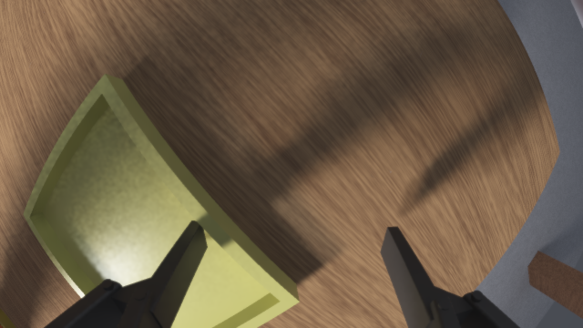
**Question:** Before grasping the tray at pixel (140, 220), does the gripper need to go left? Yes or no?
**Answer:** Yes

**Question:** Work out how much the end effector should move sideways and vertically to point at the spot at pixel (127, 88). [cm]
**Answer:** Left 8.8 cm, up 7.1 cm

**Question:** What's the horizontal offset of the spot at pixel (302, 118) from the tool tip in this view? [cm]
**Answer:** Right 0.3 cm

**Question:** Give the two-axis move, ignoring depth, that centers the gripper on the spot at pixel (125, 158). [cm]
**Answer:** Left 8.8 cm, up 3.6 cm

